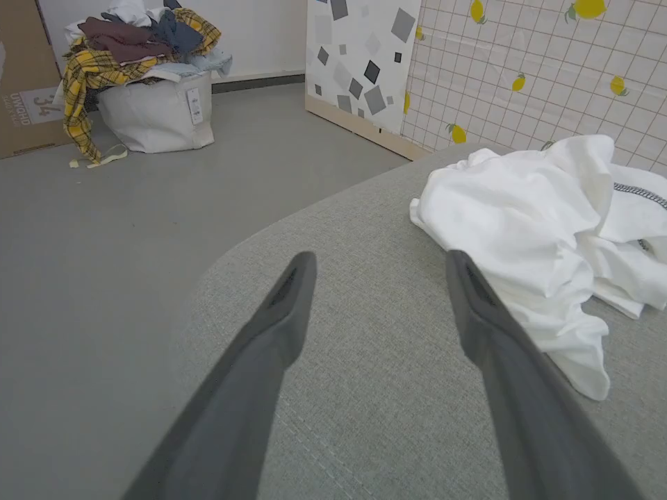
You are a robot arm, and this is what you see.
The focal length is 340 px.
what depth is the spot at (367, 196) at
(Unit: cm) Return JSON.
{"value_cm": 36.9}
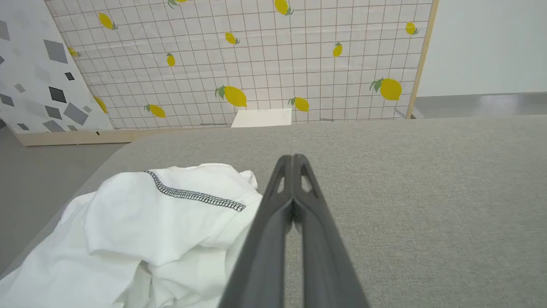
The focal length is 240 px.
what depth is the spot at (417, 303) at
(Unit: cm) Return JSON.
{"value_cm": 18.5}
